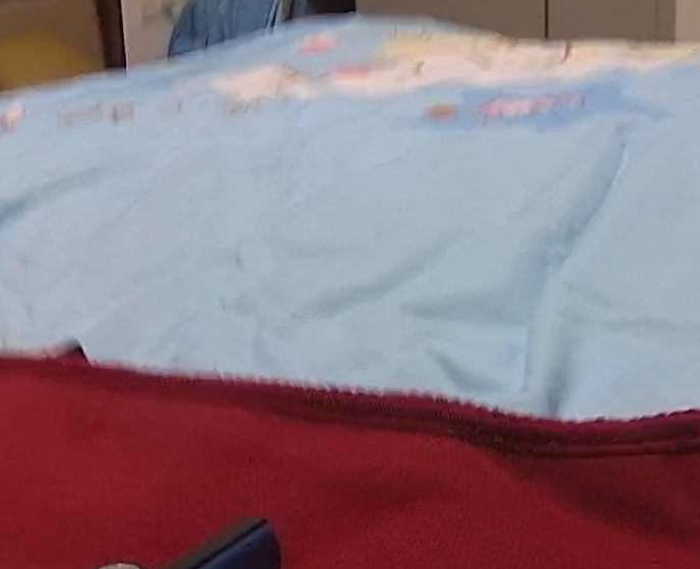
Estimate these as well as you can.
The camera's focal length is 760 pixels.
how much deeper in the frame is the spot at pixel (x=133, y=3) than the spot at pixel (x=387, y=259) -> Approx. 220.1 cm
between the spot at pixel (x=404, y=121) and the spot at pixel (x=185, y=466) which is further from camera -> The spot at pixel (x=404, y=121)
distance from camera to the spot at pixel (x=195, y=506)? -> Approx. 20.2 cm
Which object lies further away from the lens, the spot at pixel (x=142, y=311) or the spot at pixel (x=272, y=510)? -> The spot at pixel (x=142, y=311)
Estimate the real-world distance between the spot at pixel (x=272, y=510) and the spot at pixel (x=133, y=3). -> Approx. 275.8 cm
